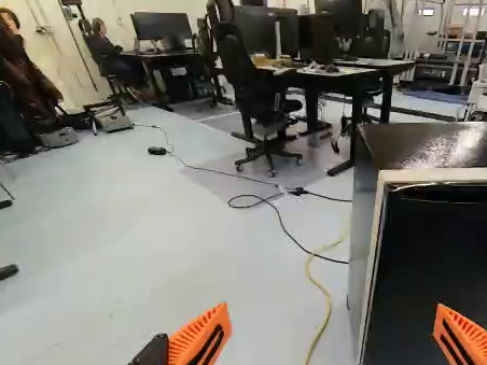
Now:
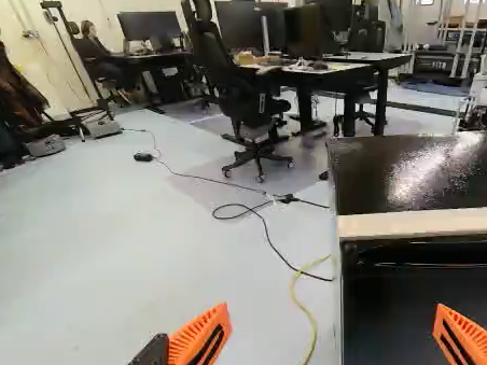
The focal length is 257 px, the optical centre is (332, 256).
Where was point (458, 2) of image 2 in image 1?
[458, 14]
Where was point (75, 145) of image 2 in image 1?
[88, 138]
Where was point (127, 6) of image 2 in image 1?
[141, 7]
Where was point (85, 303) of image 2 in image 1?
[115, 277]
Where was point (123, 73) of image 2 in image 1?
[133, 71]
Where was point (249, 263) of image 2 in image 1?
[266, 246]
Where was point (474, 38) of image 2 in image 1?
[472, 48]
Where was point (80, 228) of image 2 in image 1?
[102, 213]
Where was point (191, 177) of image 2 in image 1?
[204, 170]
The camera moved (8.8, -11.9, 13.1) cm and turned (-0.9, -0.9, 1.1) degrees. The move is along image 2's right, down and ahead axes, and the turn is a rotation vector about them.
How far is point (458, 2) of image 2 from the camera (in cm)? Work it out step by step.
Match in image 1: (458, 14)
Lens distortion: too large to triangulate
Estimated depth: about 490.6 cm
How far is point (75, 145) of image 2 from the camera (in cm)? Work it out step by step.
Match in image 1: (88, 138)
Lens distortion: too large to triangulate
Estimated depth: about 318.7 cm
